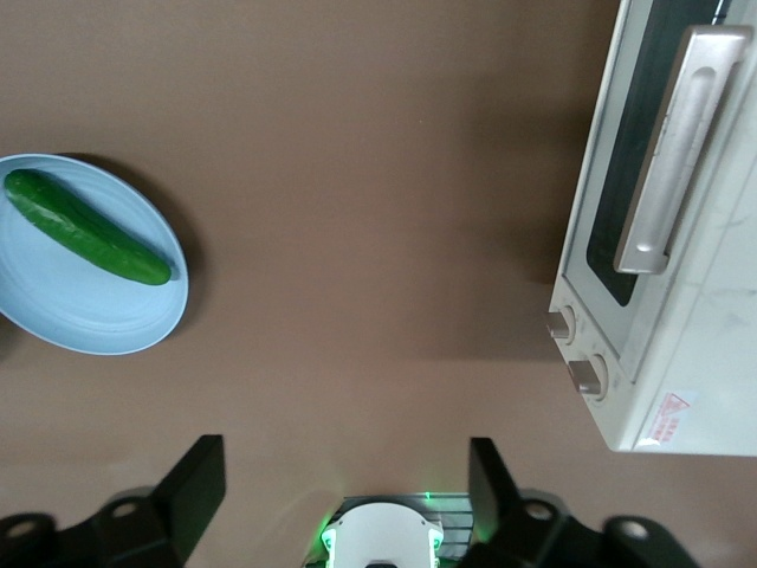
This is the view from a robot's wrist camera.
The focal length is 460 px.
**Does the silver handle at (711, 50) lie on the left-hand or right-hand side of the gripper?**
right

**How far forward along the gripper's axis does the silver handle at (711, 50) sit relative to the gripper's fingertips (cm)? Roughly is fine.**
9 centimeters

